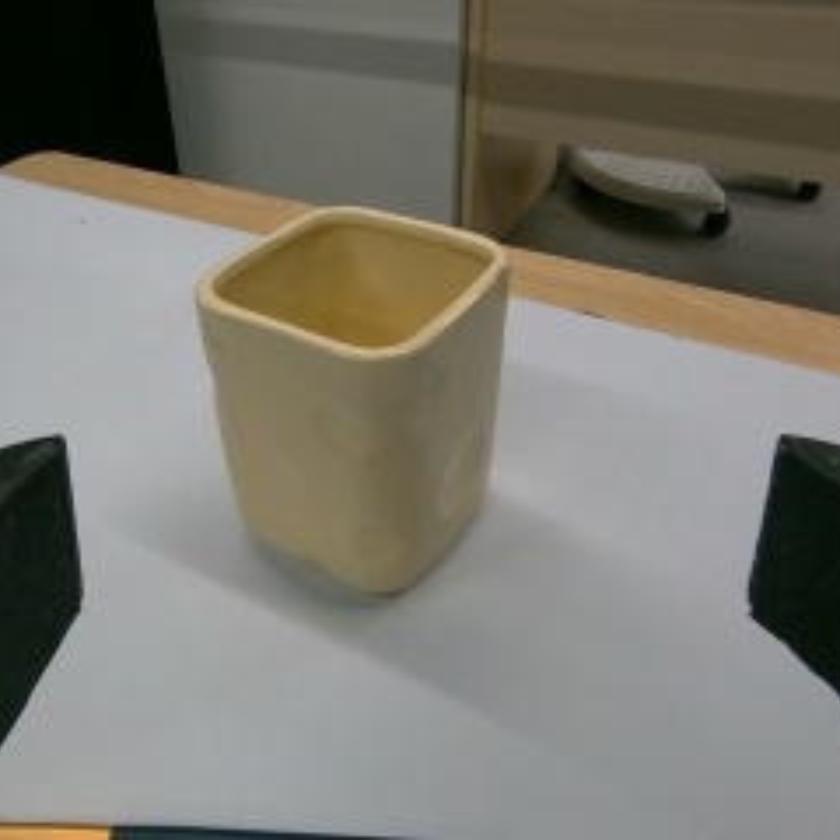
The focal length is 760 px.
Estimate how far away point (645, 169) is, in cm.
174.3
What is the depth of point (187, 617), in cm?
26.8
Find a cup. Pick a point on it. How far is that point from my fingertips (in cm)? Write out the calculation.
Where the fingertips would meet: pixel (404, 478), depth ≈ 11.2 cm
Cup: pixel (358, 397), depth ≈ 20.8 cm
Forward = object depth - fingertip depth = 20.8 - 11.2 = 9.6 cm
Right of the fingertips ≈ -0.5 cm
Down from the fingertips ≈ -1.5 cm
Distance = √(forward² + right² + down²) = √(9.6² + (-0.5)² + (-1.5)²) = 9.7 cm
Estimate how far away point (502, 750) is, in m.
0.226
